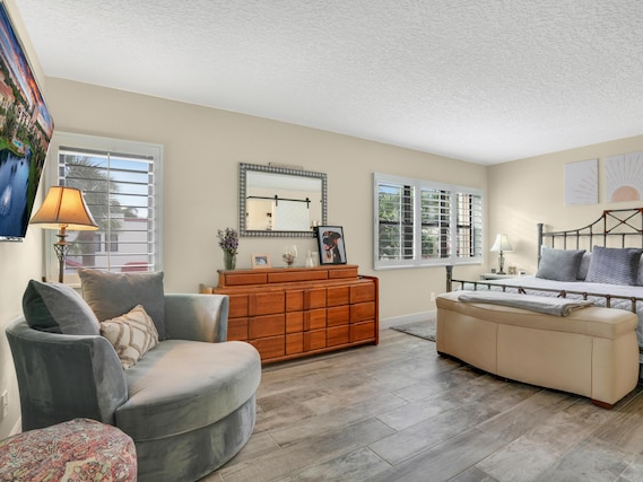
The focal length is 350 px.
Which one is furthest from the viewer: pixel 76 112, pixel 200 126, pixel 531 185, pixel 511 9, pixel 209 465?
pixel 531 185

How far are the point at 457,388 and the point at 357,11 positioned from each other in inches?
109

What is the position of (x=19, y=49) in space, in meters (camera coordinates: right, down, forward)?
(-1.32, -0.84, 1.51)

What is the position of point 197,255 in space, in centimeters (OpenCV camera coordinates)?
(-121, 14, 336)

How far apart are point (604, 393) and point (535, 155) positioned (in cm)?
394

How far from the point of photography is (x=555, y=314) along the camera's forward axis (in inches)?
104

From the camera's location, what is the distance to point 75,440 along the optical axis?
3.72 feet

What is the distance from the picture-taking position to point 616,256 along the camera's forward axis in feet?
13.0

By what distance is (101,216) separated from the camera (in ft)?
9.57

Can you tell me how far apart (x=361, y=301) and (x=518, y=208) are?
3419 millimetres

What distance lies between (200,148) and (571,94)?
347 cm

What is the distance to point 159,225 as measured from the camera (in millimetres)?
3153

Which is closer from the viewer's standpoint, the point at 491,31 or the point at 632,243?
the point at 491,31

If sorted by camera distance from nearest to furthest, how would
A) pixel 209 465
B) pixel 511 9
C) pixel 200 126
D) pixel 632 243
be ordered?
pixel 209 465
pixel 511 9
pixel 200 126
pixel 632 243

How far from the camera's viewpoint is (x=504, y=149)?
4971 mm

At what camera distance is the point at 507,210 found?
18.7 ft

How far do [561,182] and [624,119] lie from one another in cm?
139

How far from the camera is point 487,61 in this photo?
101 inches

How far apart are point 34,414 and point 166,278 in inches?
67.6

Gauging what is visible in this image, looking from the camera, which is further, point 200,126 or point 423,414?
point 200,126

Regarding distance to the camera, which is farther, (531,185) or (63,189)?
(531,185)

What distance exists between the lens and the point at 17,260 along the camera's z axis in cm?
207

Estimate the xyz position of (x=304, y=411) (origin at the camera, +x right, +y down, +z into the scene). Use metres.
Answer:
(-0.12, 1.17, 2.37)
